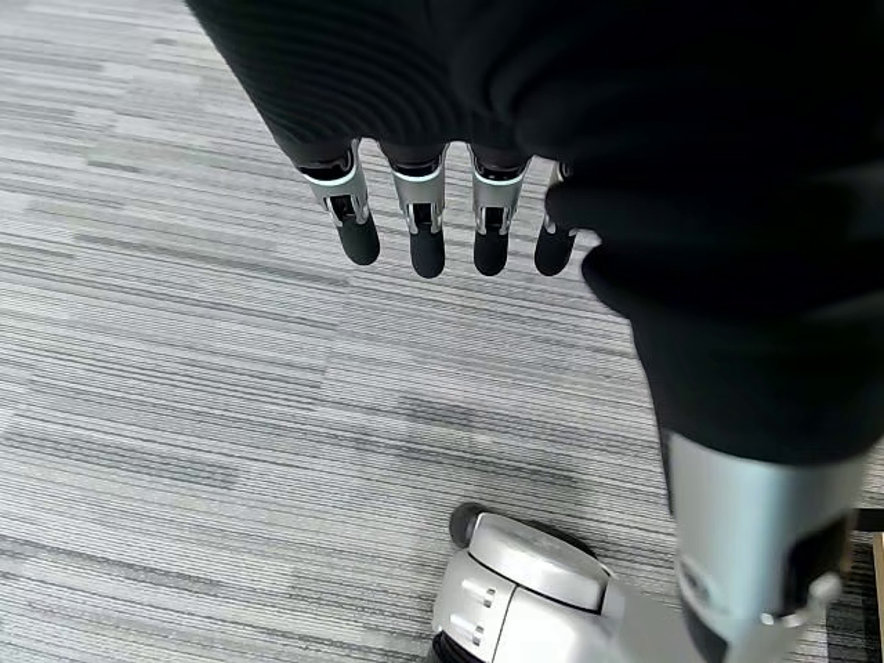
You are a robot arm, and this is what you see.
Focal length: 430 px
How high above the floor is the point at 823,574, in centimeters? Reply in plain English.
The point at 823,574 is 49.8cm above the floor.
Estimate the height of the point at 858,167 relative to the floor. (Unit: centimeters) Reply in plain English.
Measured up from the floor, the point at 858,167 is at 54.0cm.
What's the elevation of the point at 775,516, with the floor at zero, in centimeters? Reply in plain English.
Measured up from the floor, the point at 775,516 is at 50.5cm.
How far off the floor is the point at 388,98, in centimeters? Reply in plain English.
Relative to the floor, the height of the point at 388,98 is 52.2cm.
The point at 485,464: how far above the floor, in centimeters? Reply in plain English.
The point at 485,464 is 0.0cm above the floor.
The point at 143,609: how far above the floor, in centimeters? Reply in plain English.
The point at 143,609 is 0.0cm above the floor.
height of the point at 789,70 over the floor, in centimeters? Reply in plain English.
Relative to the floor, the height of the point at 789,70 is 54.6cm.
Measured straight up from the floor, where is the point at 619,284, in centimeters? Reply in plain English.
Measured up from the floor, the point at 619,284 is at 51.9cm.
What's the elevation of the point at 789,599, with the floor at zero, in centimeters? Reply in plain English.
Measured up from the floor, the point at 789,599 is at 49.3cm.
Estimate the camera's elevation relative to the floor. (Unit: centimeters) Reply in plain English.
The lens's height over the floor is 57.9cm.
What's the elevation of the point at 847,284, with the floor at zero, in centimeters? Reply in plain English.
Measured up from the floor, the point at 847,284 is at 53.2cm.
